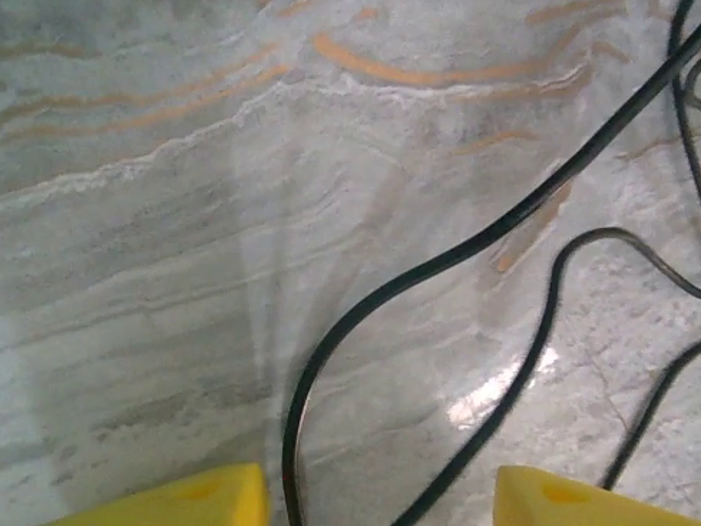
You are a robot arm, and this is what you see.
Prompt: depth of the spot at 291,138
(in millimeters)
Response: 91 millimeters.

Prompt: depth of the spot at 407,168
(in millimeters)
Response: 97 millimeters.

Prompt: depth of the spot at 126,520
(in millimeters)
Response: 72 millimeters.

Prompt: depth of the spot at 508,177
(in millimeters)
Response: 102 millimeters.

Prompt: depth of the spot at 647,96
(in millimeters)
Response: 105 millimeters.

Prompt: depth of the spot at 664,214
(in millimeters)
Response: 111 millimeters.

